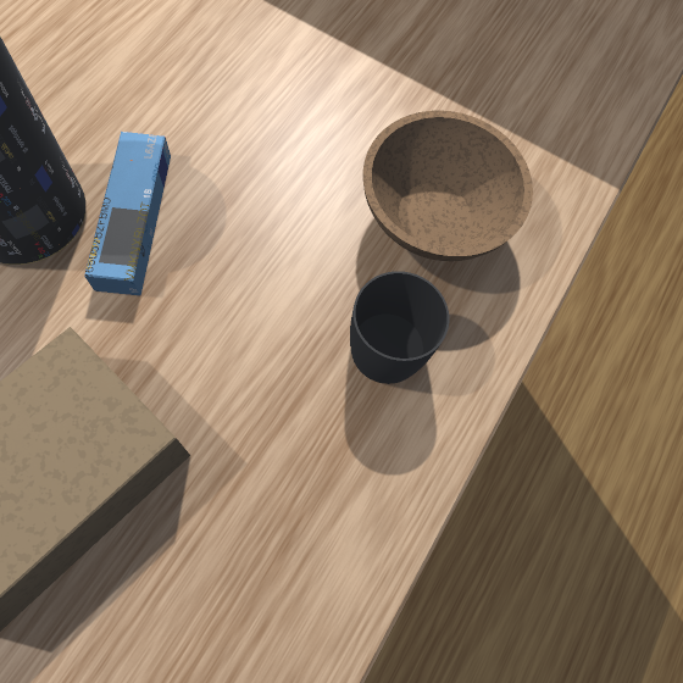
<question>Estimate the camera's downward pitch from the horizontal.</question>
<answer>69 degrees.</answer>
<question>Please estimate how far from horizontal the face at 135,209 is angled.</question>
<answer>0 degrees.</answer>
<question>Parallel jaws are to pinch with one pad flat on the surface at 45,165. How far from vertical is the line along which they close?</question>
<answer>90 degrees.</answer>
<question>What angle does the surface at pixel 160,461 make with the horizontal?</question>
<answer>89 degrees.</answer>
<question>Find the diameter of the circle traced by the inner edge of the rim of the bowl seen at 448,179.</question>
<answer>8.1 cm.</answer>
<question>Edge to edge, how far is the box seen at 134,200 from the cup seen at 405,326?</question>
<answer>11.3 cm.</answer>
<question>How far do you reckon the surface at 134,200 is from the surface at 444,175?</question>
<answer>17.4 cm.</answer>
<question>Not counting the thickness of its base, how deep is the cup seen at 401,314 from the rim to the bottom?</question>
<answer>4.4 cm.</answer>
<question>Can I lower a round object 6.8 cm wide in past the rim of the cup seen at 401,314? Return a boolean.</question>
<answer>False</answer>
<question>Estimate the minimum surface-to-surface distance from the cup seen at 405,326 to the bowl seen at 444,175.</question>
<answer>1.8 cm.</answer>
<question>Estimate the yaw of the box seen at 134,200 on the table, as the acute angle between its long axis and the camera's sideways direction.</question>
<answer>85 degrees.</answer>
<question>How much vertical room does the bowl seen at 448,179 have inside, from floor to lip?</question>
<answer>3.3 cm.</answer>
